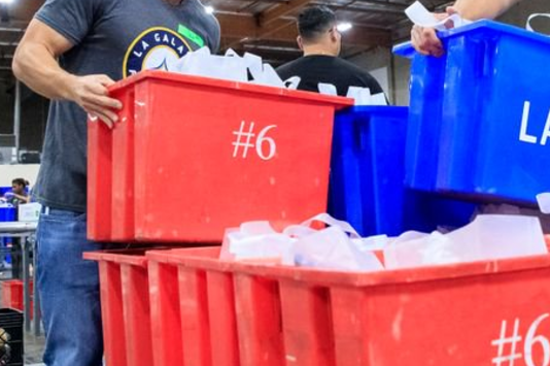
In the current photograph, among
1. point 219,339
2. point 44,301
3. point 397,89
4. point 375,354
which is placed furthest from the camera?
point 397,89

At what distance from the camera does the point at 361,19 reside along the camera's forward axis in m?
14.8

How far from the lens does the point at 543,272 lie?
1007 millimetres

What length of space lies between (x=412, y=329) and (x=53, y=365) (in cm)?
146

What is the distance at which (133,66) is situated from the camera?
212 cm

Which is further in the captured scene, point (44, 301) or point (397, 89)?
point (397, 89)

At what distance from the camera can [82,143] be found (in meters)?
2.17

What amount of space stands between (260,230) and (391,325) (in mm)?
417

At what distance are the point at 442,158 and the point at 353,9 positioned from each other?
12915mm

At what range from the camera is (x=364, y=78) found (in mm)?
3490

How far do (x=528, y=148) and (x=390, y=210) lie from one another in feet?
1.53

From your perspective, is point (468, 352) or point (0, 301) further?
point (0, 301)

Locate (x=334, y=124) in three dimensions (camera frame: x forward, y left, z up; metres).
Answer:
(1.91, -0.15, 0.14)

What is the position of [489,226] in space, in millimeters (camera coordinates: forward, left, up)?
(1011, -283, -58)

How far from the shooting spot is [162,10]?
2171mm

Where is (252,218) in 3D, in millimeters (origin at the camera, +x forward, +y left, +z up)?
(1780, 46, -76)

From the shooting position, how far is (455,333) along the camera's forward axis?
940mm

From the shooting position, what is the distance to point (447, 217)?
5.98 feet

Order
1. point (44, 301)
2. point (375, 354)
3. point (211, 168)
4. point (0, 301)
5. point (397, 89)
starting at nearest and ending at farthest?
point (375, 354) < point (211, 168) < point (44, 301) < point (0, 301) < point (397, 89)

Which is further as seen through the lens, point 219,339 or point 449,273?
point 219,339

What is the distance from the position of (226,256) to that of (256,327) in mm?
168

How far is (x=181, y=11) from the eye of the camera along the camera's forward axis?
7.31 feet

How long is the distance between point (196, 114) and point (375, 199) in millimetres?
463
